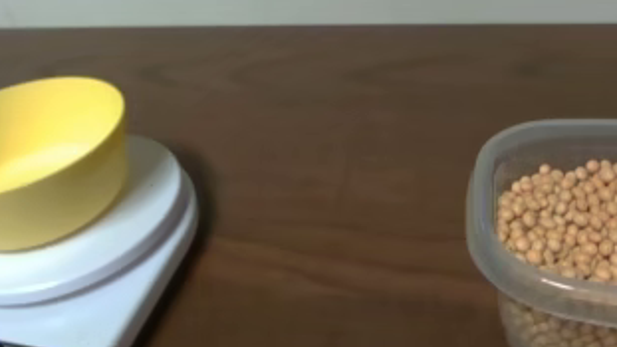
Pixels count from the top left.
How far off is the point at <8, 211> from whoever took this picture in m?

about 0.300 metres

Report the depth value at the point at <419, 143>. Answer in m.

about 0.434 metres

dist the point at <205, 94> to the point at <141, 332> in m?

about 0.251 metres

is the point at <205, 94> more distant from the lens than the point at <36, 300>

yes

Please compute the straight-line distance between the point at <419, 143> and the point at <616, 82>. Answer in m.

about 0.157 metres

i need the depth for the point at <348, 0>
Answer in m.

about 0.597 metres

